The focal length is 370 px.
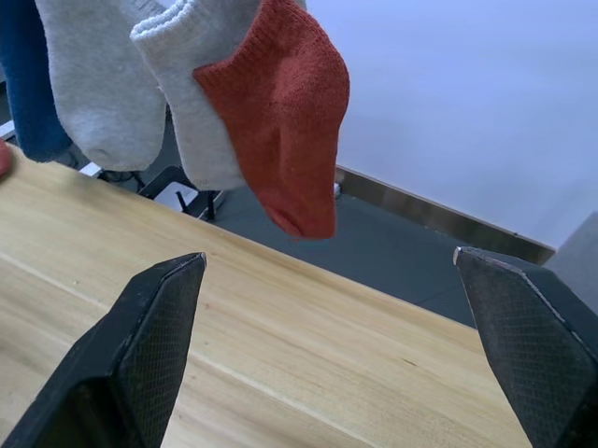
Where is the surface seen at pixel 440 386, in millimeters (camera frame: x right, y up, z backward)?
(95, -110, -244)

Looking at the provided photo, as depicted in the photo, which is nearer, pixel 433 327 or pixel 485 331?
pixel 485 331

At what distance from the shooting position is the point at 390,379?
0.25 metres

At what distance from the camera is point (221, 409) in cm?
23.5

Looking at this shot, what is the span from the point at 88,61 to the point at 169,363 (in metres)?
0.26

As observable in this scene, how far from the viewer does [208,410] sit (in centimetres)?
23.4

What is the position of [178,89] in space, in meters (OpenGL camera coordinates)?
(-0.076, 0.085, -0.228)

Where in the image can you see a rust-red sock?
[279,122]

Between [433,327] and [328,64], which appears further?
[433,327]

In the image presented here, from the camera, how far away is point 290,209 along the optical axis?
29.6 cm

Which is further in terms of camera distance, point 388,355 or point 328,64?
point 388,355

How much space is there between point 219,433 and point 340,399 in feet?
0.26

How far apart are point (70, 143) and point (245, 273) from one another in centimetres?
20.1

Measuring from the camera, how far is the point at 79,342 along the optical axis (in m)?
0.06

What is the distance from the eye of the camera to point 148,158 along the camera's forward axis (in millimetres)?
328

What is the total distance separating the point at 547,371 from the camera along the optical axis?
67 mm

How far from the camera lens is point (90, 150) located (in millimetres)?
307

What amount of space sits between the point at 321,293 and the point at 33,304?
0.726 feet
